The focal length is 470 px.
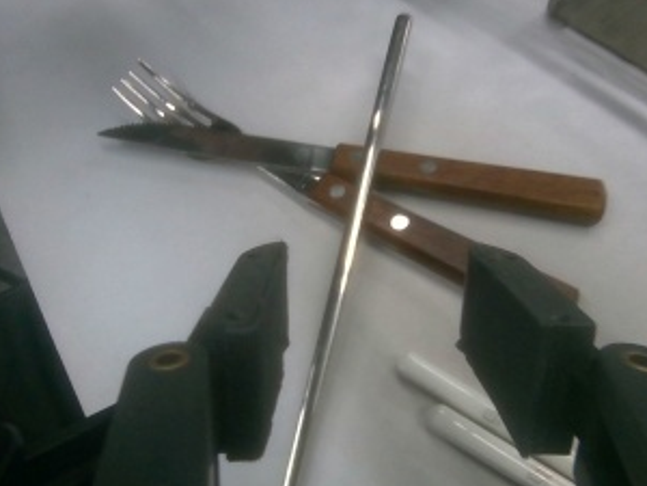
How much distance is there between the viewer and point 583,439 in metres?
0.068

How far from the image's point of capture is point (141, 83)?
0.231 metres

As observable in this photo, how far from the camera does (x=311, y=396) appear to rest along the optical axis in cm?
14.8

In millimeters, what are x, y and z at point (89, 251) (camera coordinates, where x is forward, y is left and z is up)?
(190, 94, -3)

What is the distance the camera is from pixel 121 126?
210 millimetres

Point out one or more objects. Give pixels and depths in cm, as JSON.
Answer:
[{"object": "wooden-handled fork", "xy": [162, 106], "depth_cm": 21.9}, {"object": "long metal straw", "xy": [363, 182], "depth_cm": 17.0}]

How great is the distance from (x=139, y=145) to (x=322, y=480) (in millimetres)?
161

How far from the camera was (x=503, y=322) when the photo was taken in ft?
0.268

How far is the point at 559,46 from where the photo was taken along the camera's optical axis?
206 mm

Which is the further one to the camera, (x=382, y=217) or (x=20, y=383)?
(x=20, y=383)

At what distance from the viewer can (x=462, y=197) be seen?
0.169 metres

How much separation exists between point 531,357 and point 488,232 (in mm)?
102

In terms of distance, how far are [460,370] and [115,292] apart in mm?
128

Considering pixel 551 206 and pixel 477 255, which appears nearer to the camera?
pixel 477 255

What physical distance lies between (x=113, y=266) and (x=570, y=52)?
0.699 feet

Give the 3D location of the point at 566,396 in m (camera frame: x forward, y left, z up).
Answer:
(0.070, -0.037, -0.023)

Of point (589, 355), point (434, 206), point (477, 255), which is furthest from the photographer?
point (434, 206)

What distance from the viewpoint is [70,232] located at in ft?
0.642
